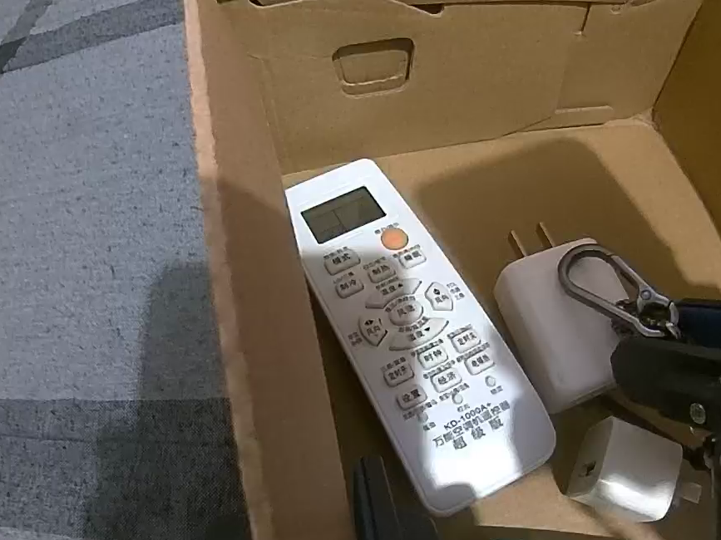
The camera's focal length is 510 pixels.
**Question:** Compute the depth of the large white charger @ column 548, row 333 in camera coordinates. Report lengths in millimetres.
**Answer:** 153 millimetres.

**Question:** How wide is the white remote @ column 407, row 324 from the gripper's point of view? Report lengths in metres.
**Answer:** 0.047 metres.

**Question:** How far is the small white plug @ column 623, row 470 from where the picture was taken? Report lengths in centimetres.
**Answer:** 13.1 centimetres.

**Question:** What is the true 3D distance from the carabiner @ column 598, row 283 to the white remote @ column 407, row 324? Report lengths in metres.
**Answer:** 0.069 metres.

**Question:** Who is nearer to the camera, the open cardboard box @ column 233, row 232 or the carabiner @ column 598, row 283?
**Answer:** The open cardboard box.

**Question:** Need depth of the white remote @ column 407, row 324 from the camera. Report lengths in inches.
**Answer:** 6.4 inches.

